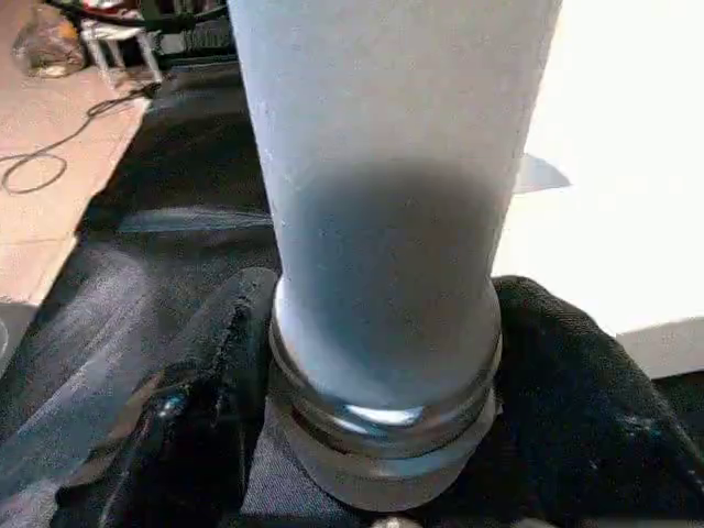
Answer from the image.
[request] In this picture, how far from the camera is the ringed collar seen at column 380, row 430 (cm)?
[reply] about 7.9 cm
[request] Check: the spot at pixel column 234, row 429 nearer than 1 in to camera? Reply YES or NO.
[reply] NO
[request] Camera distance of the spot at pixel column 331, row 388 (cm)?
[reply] about 7.9 cm
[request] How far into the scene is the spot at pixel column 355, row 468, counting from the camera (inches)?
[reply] about 3.3 in
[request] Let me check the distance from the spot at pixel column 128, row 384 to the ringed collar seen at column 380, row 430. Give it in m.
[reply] about 0.106 m
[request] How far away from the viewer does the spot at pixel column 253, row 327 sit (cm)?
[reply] about 8.3 cm
